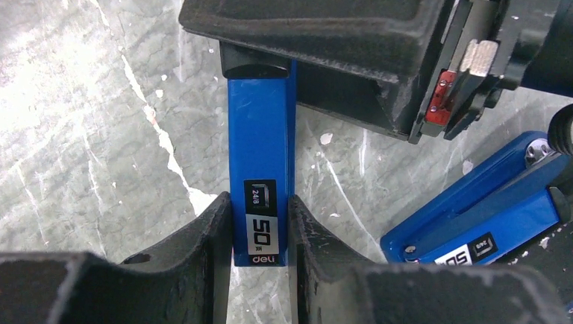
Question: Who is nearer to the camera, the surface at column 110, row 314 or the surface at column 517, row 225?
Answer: surface at column 110, row 314

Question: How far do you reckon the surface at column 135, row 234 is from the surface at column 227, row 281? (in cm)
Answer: 7.1

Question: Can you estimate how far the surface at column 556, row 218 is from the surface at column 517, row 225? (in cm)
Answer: 2.3

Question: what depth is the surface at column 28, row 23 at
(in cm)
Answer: 14.7

